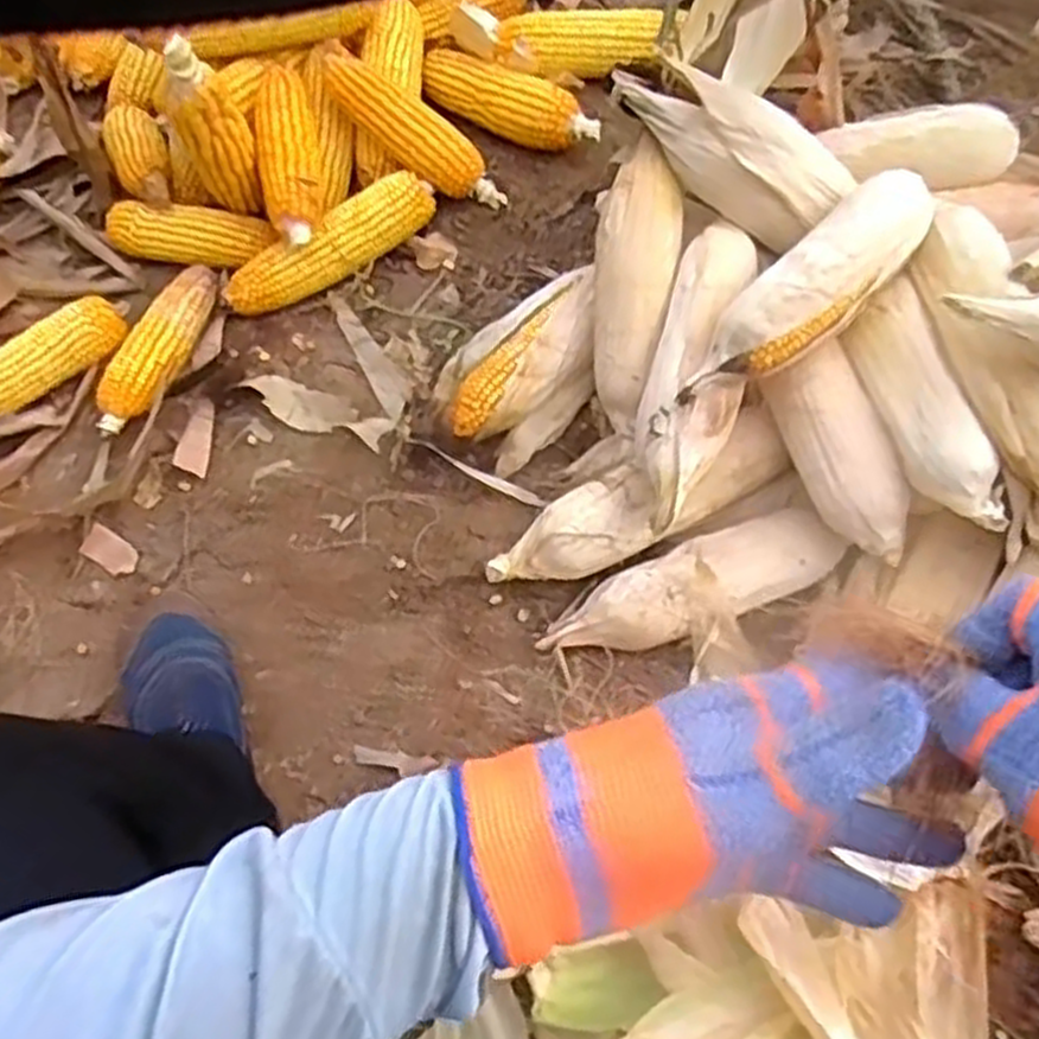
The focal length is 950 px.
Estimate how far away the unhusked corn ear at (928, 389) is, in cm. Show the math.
Edge pixels: (876, 292), (995, 532)
Real span ≈ 18.3 cm
Span in the image = sqrt((995 - 876)^2 + (532 - 292)^2) = 268 px
Distance = focal length * real span / span in the image = 950 * 18.3 / 268 = 64.9 cm
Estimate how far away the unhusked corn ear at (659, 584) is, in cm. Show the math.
Edge pixels: (537, 648), (831, 531)
Real span ≈ 24.5 cm
Span in the image = sqrt((831 - 537)^2 + (648 - 531)^2) = 316 px
Distance = focal length * real span / span in the image = 950 * 24.5 / 316 = 73.7 cm
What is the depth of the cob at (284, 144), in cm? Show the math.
Edge pixels: (277, 64), (296, 247)
Real span ≈ 16.8 cm
Span in the image = sqrt((296 - 277)^2 + (247 - 64)^2) = 184 px
Distance = focal length * real span / span in the image = 950 * 16.8 / 184 = 86.7 cm
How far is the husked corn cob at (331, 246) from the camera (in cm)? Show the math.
Edge pixels: (232, 310), (431, 187)
Real span ≈ 22.0 cm
Span in the image = sqrt((431 - 232)^2 + (310 - 187)^2) = 234 px
Distance = focal length * real span / span in the image = 950 * 22.0 / 234 = 89.3 cm
